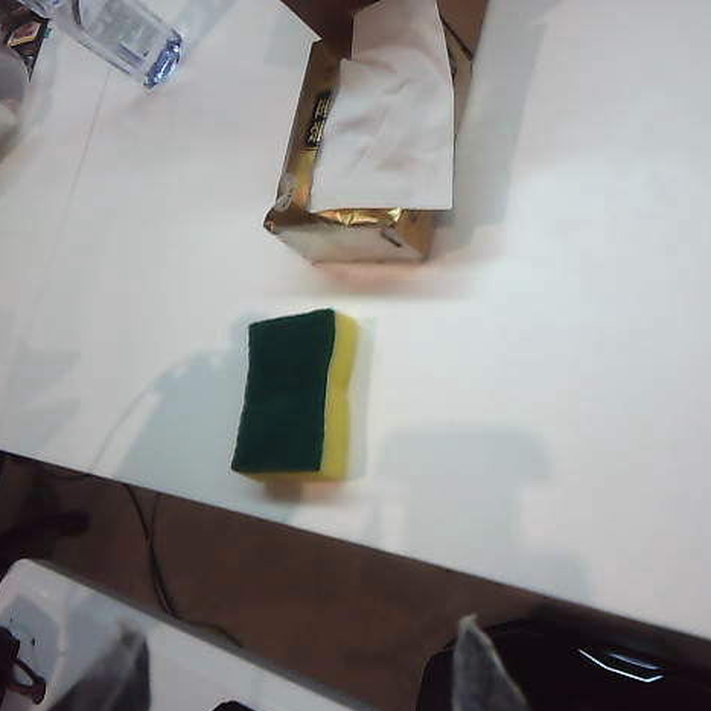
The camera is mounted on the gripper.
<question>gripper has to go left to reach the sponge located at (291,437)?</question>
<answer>Yes</answer>
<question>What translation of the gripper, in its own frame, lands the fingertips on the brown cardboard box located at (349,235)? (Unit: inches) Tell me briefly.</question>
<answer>You'd move 0.4 inches left, 2.8 inches down and 13.2 inches forward.</answer>
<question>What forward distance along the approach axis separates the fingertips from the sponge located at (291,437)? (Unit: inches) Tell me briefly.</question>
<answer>10.6 inches along the approach axis.</answer>
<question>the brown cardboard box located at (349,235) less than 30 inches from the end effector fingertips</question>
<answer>Yes</answer>
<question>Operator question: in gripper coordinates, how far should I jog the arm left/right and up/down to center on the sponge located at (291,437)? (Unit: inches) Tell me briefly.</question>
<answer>You'd move 1.7 inches left and 6.9 inches down.</answer>
